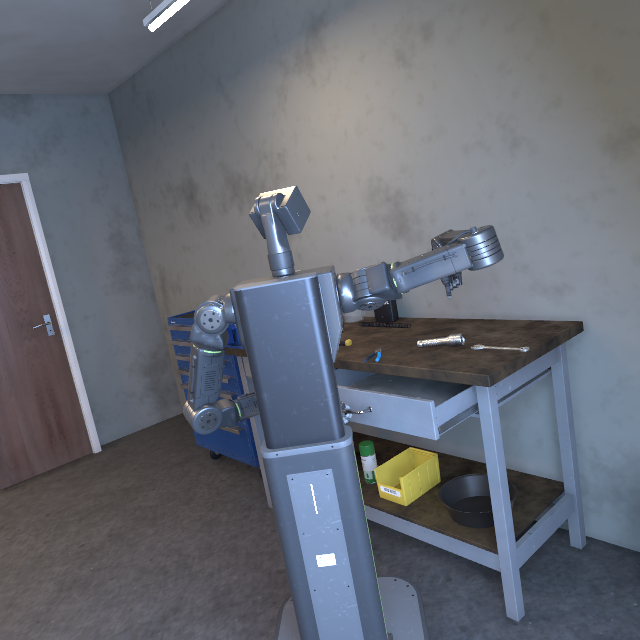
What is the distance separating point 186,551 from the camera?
2641 millimetres

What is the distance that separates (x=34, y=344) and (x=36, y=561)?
162.0 cm

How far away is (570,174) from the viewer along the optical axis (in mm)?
1920

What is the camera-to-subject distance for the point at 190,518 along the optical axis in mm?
2946

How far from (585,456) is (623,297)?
0.645 m

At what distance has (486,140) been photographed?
2.115m

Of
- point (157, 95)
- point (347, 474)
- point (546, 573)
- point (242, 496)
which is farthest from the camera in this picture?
point (157, 95)

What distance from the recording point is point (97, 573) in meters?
2.594

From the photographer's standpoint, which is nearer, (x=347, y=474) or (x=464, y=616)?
(x=347, y=474)

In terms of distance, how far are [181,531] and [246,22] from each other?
2635 mm

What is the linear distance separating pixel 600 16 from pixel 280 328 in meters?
1.414

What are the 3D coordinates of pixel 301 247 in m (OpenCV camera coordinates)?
(-0.101, -0.395, 3.072)

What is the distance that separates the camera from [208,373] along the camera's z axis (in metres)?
1.561

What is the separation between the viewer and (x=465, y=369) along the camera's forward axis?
1.714 metres

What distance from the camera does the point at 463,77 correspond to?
211.9cm

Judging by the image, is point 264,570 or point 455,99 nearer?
point 455,99

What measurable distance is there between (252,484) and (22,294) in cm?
209.3

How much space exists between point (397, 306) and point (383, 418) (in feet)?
3.188

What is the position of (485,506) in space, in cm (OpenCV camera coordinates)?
(61.9, 69.7, 210.7)

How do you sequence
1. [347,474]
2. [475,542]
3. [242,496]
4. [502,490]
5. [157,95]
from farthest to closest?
1. [157,95]
2. [242,496]
3. [475,542]
4. [502,490]
5. [347,474]

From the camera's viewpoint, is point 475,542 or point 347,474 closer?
point 347,474

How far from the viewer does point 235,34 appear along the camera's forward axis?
3029mm

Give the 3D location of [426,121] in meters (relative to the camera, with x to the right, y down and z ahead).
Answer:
(0.432, -0.805, 2.287)
